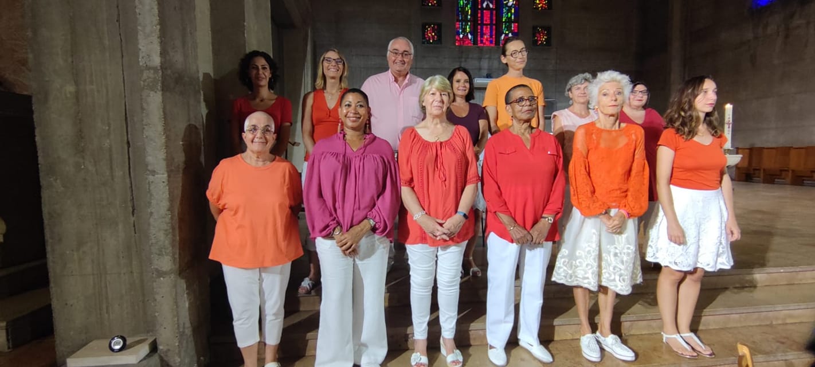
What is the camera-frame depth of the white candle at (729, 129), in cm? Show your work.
Edge pixels: (728, 103), (728, 149)
Physical span parallel to the image plane ≈ 37.1 cm
Apparent span = 149 - 103 = 46 px
Focal length ≈ 390 px
Depth = focal length × physical span / apparent span = 390 × 37.1 / 46 = 314.5 cm
